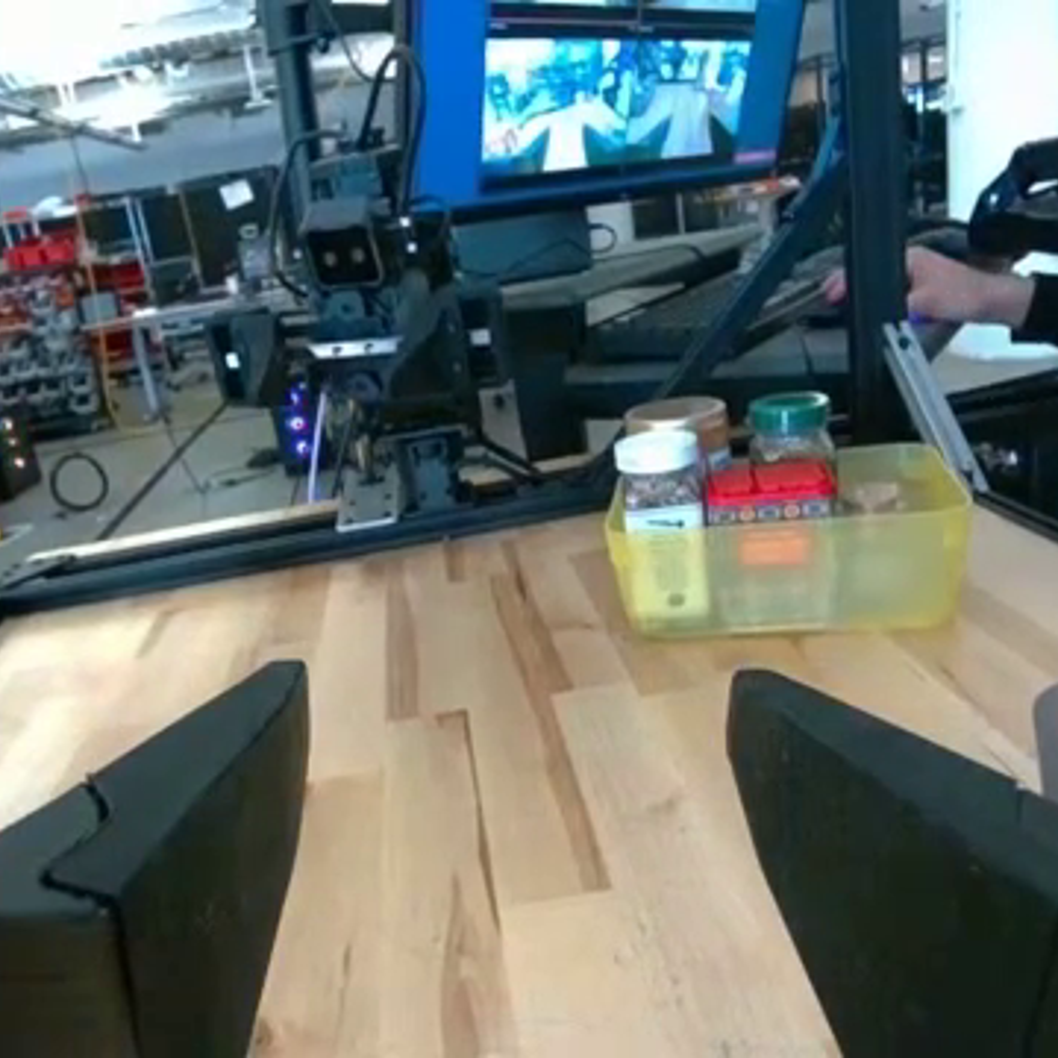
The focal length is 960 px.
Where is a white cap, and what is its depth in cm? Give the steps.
Location: (665, 451)
Edges: (615, 457), (697, 447)
Size in pixels = sqrt((697 - 615)^2 + (457 - 447)^2) = 83 px
True size: about 4.1 cm
Distance = focal length * true size / size in pixels = 960 * 4.1 / 83 = 47.4 cm
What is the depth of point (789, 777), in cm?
9.1
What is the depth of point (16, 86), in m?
3.77
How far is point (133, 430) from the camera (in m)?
3.91
